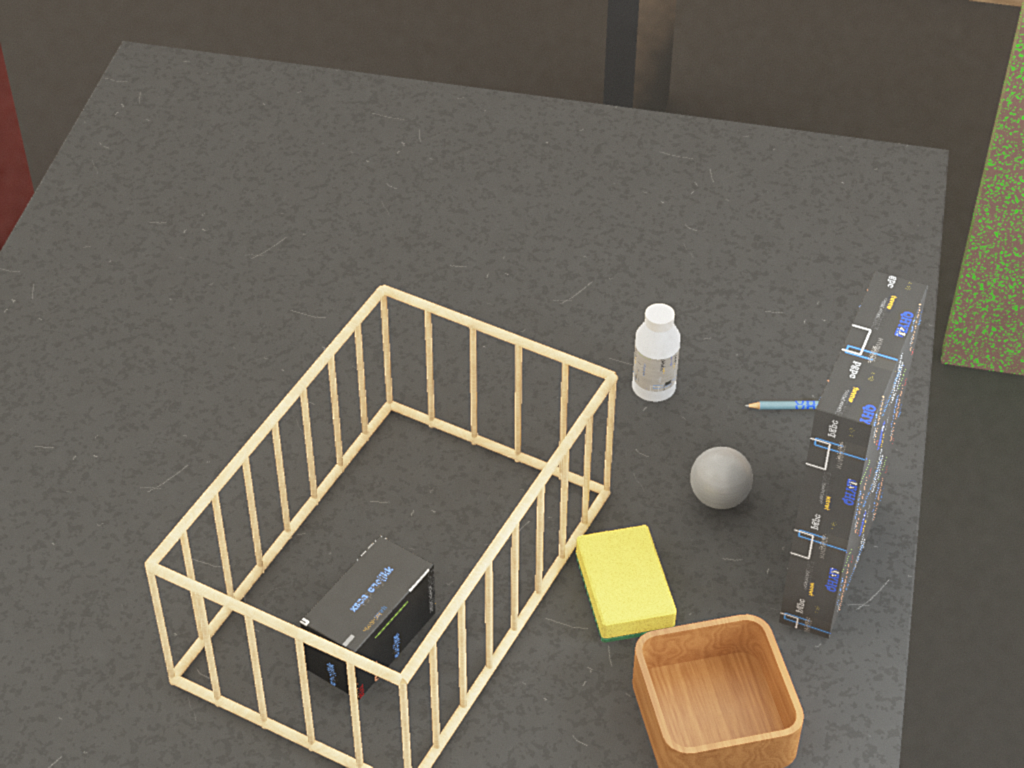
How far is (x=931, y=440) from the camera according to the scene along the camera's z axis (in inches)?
128.88

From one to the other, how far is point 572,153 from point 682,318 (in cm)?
31.3

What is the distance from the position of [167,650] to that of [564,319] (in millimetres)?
627

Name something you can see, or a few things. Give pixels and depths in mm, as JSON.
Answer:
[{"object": "ball", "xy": [721, 477], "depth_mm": 1943}, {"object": "box", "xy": [851, 452], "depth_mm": 1686}]

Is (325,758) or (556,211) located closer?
(325,758)

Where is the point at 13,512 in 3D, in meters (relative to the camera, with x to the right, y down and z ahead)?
(-0.510, 0.131, 1.980)

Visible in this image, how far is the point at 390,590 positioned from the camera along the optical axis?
181.6 cm

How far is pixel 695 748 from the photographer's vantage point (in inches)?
67.86

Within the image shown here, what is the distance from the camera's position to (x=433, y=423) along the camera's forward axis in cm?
205.7

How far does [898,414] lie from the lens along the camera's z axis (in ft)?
6.184

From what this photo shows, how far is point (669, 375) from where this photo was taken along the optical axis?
2070 millimetres

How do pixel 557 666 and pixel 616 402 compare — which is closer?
pixel 557 666

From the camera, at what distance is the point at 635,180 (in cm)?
234.8

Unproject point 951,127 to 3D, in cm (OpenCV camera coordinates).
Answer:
(87.6, -51.1, 385.7)

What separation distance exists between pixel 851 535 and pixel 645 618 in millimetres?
217

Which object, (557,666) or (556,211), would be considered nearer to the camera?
(557,666)

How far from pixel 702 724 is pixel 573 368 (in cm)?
47.8

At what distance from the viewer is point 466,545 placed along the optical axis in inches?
76.88
